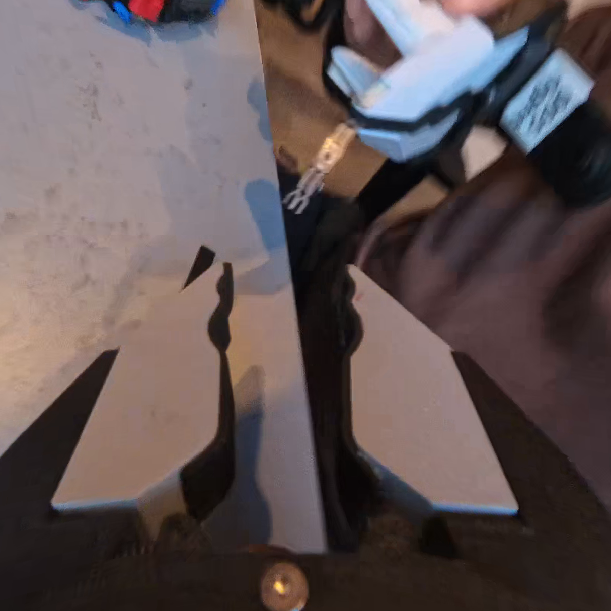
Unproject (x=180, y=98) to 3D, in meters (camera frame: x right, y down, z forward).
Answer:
(-0.071, -0.118, 0.226)

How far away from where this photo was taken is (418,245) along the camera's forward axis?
298 mm

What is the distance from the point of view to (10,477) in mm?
64

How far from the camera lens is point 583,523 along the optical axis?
0.206ft

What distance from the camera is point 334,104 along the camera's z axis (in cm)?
181.7

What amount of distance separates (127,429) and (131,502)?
1.5cm

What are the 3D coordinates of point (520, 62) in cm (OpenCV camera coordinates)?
(10.3, -11.7, 20.0)

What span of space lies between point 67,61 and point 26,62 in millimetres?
19

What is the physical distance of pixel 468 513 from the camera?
0.063 meters

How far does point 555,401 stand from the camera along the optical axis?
0.751 feet

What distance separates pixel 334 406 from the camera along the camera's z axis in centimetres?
27.5

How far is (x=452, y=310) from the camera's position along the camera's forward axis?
266 mm

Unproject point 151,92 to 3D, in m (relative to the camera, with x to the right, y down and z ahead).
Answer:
(-0.083, -0.115, 0.213)

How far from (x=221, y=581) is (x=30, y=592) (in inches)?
1.00

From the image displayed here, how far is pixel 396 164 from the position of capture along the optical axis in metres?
0.484

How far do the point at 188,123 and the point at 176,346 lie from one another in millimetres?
175
